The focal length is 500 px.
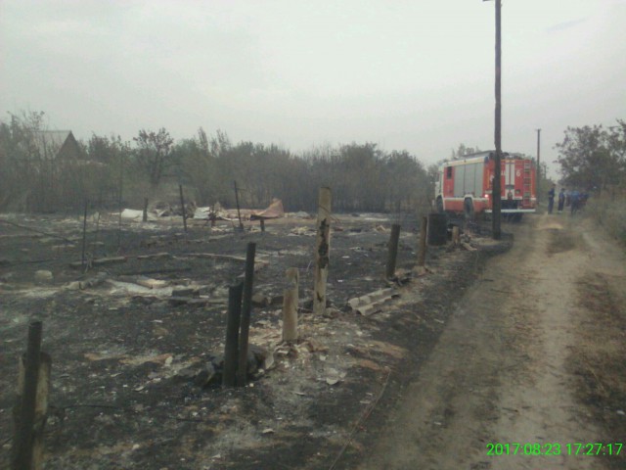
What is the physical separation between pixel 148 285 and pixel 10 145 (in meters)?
20.8

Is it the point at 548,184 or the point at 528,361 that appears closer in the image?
the point at 528,361

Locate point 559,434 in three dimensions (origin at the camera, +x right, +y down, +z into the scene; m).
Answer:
(1.97, 1.59, 4.03)

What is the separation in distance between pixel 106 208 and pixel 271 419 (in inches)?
1044

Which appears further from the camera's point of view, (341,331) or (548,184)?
(548,184)

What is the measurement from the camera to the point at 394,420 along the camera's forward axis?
4250mm

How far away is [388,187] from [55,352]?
29.9m

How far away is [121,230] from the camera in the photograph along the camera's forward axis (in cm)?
1930

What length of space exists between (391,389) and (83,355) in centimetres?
332

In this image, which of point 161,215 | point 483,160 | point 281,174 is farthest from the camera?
point 281,174

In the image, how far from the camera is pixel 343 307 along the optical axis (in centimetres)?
755

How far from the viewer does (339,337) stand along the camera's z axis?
6207 millimetres

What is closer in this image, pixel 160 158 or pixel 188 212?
pixel 188 212

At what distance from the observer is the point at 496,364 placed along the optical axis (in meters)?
5.67

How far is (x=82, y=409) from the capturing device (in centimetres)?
412

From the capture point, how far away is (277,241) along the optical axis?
1655 centimetres

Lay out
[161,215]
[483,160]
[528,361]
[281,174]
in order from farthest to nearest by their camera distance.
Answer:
[281,174] > [161,215] > [483,160] > [528,361]

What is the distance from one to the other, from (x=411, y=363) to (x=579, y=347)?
225 centimetres

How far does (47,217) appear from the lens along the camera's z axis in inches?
891

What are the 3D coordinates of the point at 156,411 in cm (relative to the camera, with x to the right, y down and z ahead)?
(-128, 145, 414)

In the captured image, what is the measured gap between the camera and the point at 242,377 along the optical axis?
4641 millimetres

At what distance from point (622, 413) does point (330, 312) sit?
12.1 feet

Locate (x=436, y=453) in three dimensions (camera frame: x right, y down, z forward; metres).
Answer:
(0.92, 1.62, 3.74)
